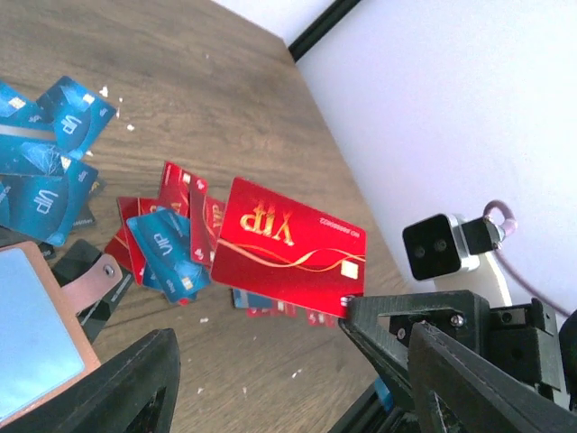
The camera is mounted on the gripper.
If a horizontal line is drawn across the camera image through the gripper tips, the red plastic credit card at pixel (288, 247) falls above it.
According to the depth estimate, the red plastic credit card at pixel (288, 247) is 17.2 centimetres from the camera.
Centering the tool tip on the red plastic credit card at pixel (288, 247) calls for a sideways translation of 0.2 centimetres left.
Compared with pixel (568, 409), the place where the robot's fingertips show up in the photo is higher.
